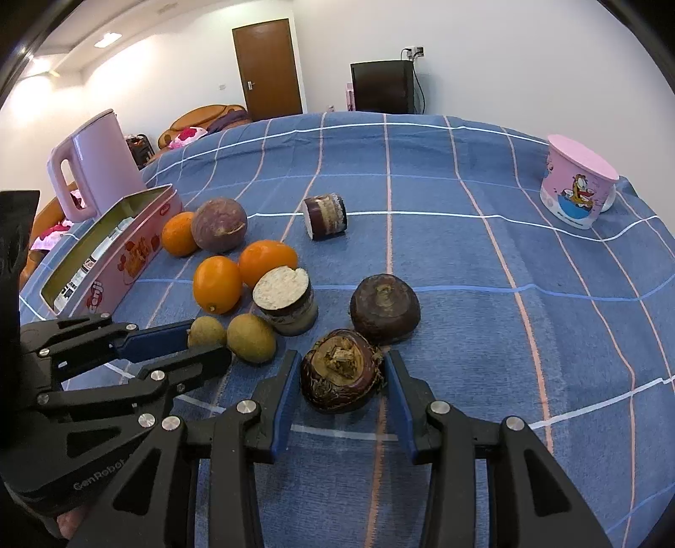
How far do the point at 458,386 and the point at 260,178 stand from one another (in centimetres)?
32.3

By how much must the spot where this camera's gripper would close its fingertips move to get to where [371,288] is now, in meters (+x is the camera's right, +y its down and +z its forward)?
(0.016, -0.038, 0.007)

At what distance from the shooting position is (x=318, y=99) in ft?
9.315

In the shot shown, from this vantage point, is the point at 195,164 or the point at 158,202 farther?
the point at 195,164

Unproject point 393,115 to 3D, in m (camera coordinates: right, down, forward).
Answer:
(0.074, -0.244, 0.296)

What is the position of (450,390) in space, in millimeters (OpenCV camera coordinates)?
(55, 50, 114)

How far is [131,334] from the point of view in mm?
108

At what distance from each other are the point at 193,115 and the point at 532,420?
4147mm

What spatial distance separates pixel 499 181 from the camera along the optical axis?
26.2 centimetres

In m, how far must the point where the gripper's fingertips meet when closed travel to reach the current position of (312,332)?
0.028

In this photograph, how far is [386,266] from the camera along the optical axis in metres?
0.177

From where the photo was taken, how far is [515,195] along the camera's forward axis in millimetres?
240

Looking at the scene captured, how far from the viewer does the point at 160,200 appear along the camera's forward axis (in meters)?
0.219

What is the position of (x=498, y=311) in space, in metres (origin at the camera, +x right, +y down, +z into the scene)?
(0.098, 0.013, 0.139)

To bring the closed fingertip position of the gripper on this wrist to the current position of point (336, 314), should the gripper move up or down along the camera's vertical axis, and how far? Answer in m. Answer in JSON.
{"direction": "up", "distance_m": 0.022}

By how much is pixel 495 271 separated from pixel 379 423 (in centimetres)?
13.1

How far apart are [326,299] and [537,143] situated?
0.370m

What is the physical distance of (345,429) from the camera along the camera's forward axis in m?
0.108

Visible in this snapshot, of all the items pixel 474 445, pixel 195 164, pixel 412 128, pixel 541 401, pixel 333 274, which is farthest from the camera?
pixel 195 164

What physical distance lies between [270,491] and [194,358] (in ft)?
0.242

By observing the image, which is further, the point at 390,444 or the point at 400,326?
the point at 400,326

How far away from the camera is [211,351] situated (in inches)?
4.71

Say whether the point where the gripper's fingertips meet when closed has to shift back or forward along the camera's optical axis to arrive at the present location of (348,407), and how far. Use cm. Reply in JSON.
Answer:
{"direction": "back", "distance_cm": 2.5}

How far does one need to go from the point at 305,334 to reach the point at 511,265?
0.156 meters

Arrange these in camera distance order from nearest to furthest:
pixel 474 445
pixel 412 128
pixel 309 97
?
pixel 474 445, pixel 412 128, pixel 309 97

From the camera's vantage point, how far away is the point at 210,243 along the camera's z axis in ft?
0.619

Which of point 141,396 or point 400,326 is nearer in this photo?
point 141,396
